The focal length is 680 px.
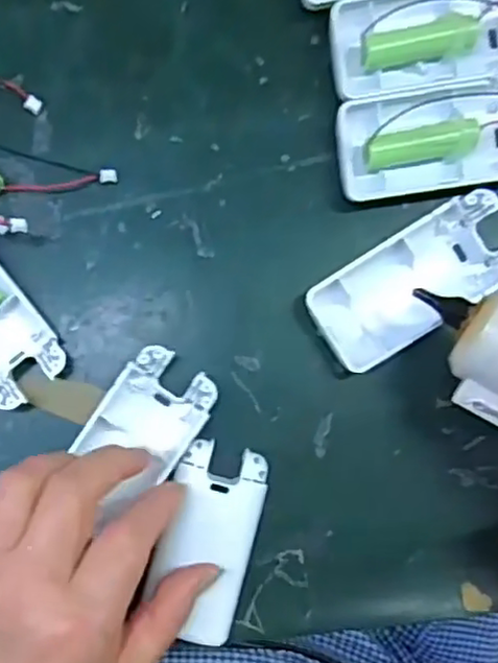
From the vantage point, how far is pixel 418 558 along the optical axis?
328 millimetres

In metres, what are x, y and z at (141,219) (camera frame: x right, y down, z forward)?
(-0.054, -0.053, 0.340)

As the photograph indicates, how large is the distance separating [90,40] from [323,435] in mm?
223

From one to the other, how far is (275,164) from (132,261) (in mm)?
83

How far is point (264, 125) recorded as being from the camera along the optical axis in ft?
1.15

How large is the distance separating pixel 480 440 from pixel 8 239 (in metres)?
0.25

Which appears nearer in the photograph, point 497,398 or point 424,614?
point 497,398

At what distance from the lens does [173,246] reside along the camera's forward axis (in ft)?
1.11

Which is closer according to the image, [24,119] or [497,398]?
[497,398]

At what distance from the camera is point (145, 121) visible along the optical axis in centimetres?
34.7

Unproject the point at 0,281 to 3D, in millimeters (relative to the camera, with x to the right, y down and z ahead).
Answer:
(-120, -24, 323)

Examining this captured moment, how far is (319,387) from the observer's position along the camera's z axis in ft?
1.10

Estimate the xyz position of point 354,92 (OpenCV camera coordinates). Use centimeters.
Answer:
(4.6, -10.6, 34.3)

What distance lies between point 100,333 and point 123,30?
14.6 centimetres

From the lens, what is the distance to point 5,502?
0.25 metres

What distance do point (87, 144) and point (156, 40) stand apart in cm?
5.9

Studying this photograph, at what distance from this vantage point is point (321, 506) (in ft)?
1.08

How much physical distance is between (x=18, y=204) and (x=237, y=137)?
0.365ft

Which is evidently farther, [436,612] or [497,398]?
[436,612]

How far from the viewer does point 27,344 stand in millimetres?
324

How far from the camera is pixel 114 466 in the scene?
0.881 feet
